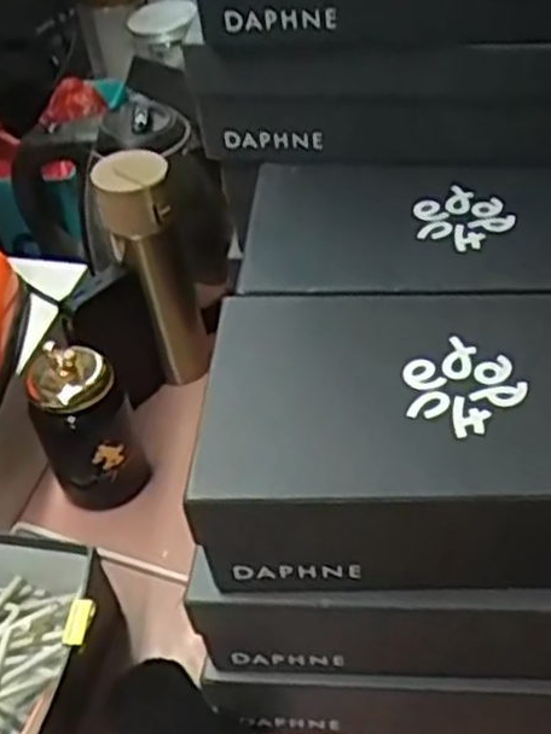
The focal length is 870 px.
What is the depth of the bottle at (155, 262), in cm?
81.1
